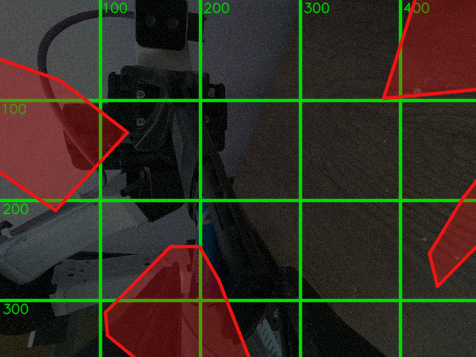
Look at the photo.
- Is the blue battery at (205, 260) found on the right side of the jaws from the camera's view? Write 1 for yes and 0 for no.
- 0
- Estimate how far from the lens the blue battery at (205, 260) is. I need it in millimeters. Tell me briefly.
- Somewhere near 93 mm.
